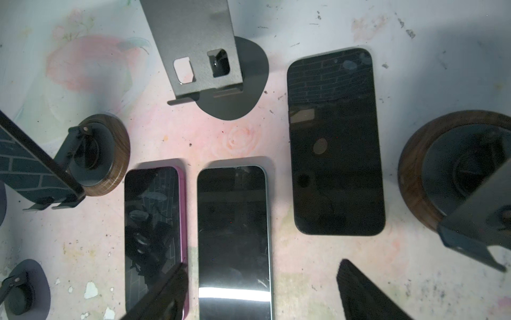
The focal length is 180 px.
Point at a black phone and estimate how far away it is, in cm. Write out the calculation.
Position in the image: (334, 144)
Edges: (327, 53), (341, 235)
Size in the image = sqrt((341 - 327)^2 + (235 - 53)^2) = 183 px
Actual size ≈ 14.8 cm
Distance from the camera = focal length * actual size / size in the image = 180 * 14.8 / 183 = 14.6 cm
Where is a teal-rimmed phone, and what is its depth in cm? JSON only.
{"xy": [233, 236], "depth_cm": 16.9}
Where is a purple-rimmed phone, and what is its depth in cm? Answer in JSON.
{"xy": [153, 236], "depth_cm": 18.7}
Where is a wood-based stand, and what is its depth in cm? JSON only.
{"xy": [442, 172], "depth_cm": 13.5}
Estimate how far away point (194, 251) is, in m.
0.19
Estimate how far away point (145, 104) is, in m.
0.21
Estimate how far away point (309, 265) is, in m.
0.16
